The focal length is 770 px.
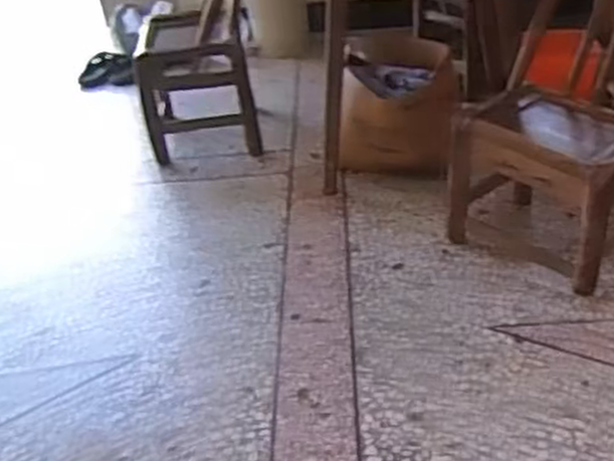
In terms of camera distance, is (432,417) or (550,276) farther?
(550,276)

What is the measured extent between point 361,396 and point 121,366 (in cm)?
48.2

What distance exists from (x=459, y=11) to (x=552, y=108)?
96.4 cm

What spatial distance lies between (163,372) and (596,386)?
2.627 ft

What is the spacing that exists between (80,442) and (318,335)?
17.79 inches

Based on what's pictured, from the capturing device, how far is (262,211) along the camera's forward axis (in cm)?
203.3

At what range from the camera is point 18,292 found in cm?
188.2

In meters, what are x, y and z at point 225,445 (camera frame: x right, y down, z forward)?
(-0.131, 0.355, 1.284)

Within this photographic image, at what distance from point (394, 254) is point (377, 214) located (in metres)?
0.20

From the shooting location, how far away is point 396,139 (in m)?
1.96

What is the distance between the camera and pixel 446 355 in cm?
139.6

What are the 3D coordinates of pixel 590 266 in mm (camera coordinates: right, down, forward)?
(549, 68, 1431)

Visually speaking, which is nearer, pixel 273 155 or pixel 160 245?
pixel 160 245

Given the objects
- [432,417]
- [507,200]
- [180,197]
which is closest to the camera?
[432,417]

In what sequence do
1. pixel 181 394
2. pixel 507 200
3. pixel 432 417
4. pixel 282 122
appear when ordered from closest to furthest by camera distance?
pixel 432 417 → pixel 181 394 → pixel 507 200 → pixel 282 122

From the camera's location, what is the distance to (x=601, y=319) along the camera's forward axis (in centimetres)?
144.8

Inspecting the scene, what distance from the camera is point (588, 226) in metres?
1.40

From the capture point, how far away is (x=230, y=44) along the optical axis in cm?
236.9

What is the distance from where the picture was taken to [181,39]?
241.5 cm

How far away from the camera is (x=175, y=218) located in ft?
6.89

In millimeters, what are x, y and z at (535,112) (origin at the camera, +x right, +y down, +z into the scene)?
(508, -264, 1685)

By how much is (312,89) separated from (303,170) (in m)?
0.70

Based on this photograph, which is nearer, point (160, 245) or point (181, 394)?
point (181, 394)
